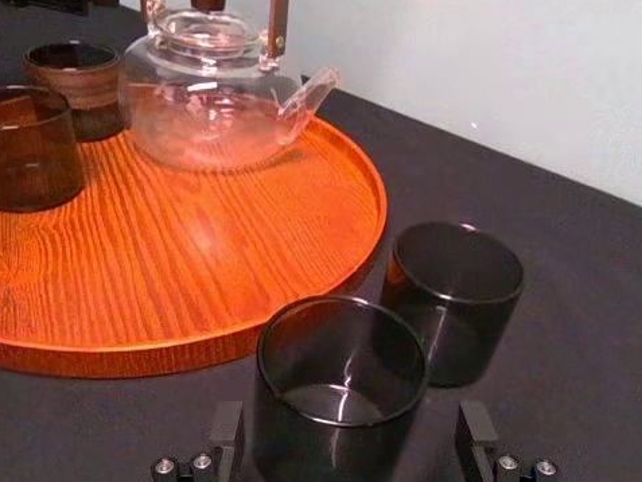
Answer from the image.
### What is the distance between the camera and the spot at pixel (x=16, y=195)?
Approximately 331 mm.

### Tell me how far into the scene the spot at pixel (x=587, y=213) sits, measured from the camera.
Approximately 423 mm.

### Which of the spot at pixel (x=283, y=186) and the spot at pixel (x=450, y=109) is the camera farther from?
The spot at pixel (x=450, y=109).

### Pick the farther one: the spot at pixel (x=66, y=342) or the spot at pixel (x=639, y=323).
The spot at pixel (x=639, y=323).

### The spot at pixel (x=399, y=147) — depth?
Approximately 488 mm.

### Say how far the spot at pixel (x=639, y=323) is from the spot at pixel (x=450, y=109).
Approximately 294 mm.

